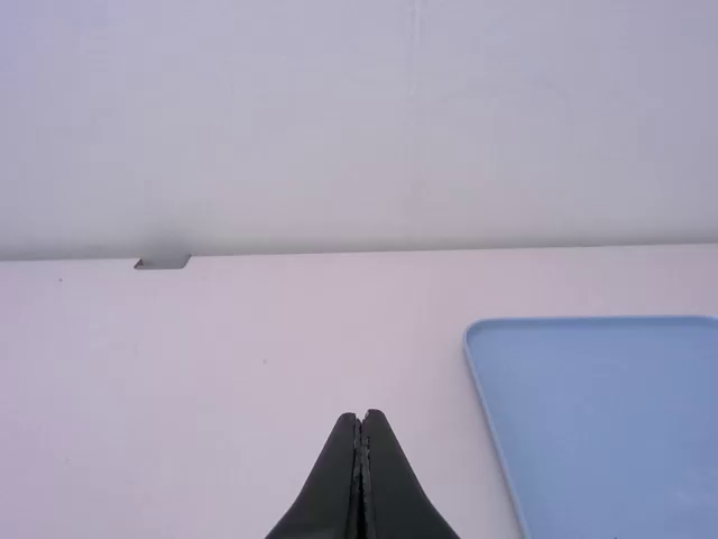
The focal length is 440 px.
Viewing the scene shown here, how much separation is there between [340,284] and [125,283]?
256mm

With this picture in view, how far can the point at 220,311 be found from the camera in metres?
0.46

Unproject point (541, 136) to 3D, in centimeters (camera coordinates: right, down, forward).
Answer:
(22.2, -16.9, 53.6)

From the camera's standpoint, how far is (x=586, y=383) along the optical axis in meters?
0.36

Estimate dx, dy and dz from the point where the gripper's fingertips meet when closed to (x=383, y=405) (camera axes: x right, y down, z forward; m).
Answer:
(0.017, 0.069, 0.254)

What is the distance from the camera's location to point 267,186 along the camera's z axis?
560 mm

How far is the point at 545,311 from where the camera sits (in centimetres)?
45.5

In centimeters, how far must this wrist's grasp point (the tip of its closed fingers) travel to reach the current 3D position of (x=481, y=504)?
22.6

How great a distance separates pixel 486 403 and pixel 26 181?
60.0 centimetres

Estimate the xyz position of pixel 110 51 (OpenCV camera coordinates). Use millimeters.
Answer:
(-275, -246, 478)

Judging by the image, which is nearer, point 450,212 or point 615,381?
point 615,381

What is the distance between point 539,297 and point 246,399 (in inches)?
12.65

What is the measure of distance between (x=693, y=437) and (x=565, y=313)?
158 millimetres

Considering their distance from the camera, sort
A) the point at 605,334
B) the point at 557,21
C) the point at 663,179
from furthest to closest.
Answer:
the point at 663,179, the point at 557,21, the point at 605,334

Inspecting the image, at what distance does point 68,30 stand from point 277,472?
501 mm

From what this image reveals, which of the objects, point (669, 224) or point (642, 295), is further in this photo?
point (669, 224)

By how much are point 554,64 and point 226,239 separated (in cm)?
45.7

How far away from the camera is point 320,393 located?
1.185 feet

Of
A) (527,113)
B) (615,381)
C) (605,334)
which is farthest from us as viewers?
(527,113)

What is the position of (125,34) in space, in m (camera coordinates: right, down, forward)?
(-0.254, -0.260, 0.471)

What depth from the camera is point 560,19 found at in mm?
473

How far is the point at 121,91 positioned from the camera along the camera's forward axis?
49.9 centimetres

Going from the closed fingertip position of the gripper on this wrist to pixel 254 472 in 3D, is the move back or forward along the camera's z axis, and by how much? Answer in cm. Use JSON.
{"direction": "forward", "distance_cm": 20.5}

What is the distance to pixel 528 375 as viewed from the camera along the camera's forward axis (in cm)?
37.3

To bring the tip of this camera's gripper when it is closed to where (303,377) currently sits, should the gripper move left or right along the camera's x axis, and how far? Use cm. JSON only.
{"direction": "left", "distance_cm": 4.9}

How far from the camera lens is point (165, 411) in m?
0.35
